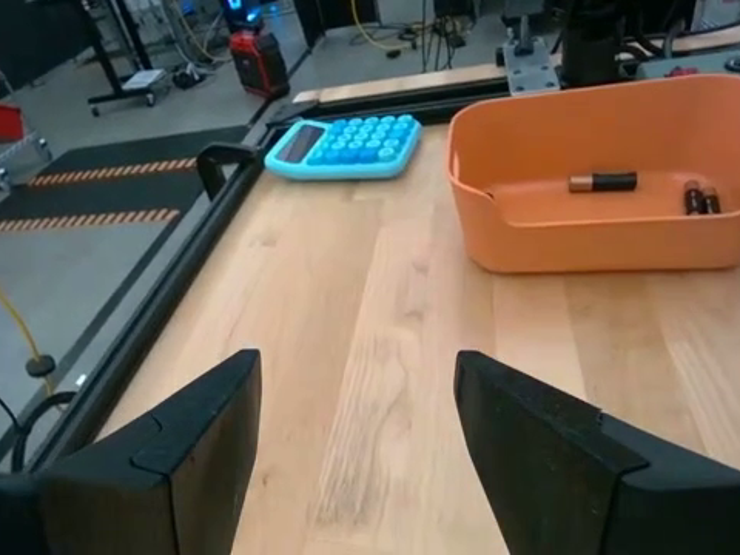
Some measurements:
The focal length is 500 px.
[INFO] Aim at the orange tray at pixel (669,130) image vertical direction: Up.
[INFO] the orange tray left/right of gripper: Right.
